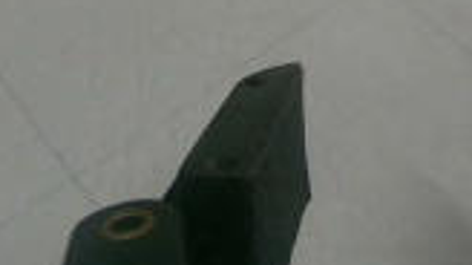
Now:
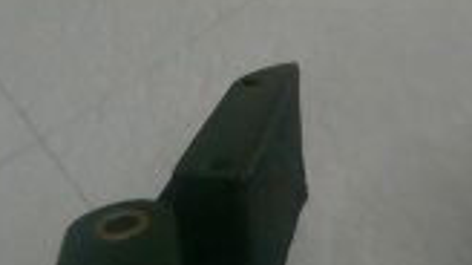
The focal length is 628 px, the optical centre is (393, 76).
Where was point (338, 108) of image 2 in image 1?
[338, 148]
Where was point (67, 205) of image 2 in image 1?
hidden
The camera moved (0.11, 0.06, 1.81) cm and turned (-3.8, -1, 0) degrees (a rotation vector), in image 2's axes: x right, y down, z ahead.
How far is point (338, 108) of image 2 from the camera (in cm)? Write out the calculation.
In image 1: (338, 148)
Lens distortion: small
Corrected for the turn = (338, 148) rotated by (3.8, 1, 0) degrees = (349, 106)
Parallax in x = 349 - 338 = 11 px
Pixels from centre = 349 - 393 = -44 px
Depth = (focal length * move right - pixels from centre * move ahead) / parallax = (628 * 0.11 - (-44) * 1.81) / 11 = (69.08 - (-79.64)) / 11 = 148.72 / 11 = 13.5 cm
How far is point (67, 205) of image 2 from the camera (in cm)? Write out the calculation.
In image 1: hidden, so can't triangulate
Depth: about 11.9 cm
